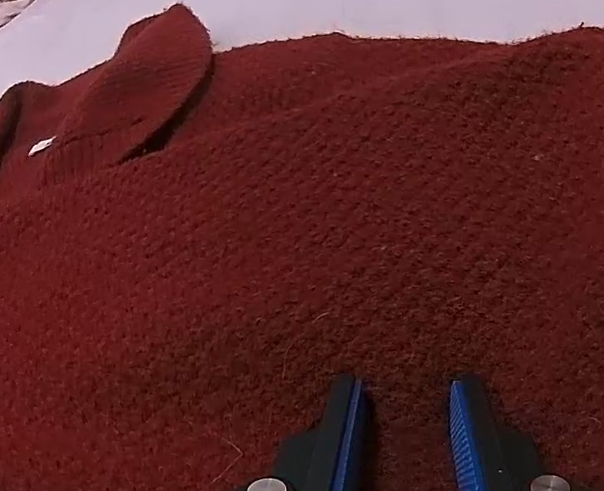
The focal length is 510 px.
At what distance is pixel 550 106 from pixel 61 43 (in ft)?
1.679

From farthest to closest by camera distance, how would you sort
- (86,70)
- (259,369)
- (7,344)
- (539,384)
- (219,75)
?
(86,70), (219,75), (7,344), (259,369), (539,384)

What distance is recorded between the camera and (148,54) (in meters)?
0.255

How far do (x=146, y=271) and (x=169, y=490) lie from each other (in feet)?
0.215

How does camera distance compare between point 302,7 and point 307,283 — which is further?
point 302,7

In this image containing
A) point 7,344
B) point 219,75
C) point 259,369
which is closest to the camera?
point 259,369

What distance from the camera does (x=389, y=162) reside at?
140 mm

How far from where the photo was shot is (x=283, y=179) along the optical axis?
0.151 metres

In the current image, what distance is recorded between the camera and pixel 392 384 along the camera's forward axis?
104mm

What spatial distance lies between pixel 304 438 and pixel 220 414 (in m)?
0.030

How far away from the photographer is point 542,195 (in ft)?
0.381

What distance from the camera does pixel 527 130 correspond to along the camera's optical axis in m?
0.130

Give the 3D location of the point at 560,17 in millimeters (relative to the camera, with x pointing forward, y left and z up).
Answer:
(217, -125, 119)

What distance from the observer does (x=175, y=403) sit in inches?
4.68

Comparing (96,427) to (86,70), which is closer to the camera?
(96,427)

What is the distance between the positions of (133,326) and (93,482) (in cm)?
4.4

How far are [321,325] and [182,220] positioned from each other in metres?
0.063

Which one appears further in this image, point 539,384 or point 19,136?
point 19,136

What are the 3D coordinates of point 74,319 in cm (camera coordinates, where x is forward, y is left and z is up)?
(14.6, 7.1, -2.2)

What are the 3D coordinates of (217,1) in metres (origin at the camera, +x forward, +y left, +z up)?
(0.382, 0.076, 0.197)

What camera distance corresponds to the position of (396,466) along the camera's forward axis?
93 mm

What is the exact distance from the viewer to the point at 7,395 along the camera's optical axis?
0.136 meters

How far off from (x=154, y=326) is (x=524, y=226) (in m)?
0.098
